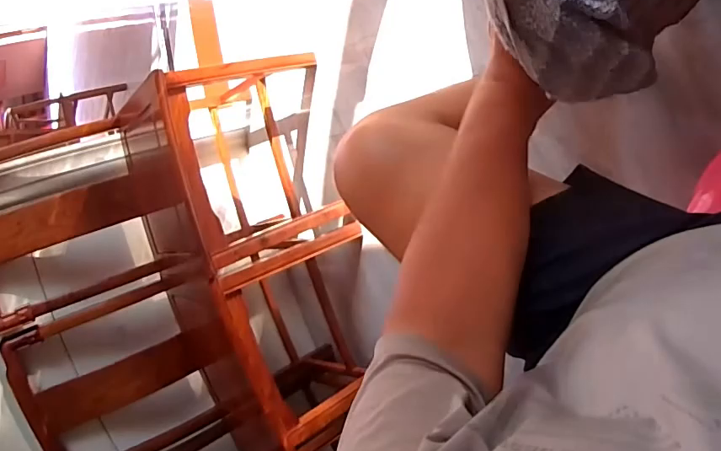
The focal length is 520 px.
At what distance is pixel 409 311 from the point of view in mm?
387

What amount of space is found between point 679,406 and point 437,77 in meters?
0.921

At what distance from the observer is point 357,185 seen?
50.1cm

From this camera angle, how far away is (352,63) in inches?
46.99

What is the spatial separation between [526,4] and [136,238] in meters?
1.330

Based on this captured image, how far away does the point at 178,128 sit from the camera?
1068 millimetres

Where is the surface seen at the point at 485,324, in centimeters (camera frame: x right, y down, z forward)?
(9.2, 7.6, 38.2)

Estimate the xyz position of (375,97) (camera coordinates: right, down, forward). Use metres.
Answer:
(0.029, -0.288, 1.157)

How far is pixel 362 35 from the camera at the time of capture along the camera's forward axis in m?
1.147

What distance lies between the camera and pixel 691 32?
25.32 inches

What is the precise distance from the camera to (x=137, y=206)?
1362 millimetres

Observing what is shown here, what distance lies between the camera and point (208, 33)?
5.374 feet

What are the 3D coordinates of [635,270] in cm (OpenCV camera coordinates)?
(19.9, 3.8, 34.3)

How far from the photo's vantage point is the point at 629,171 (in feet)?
2.620
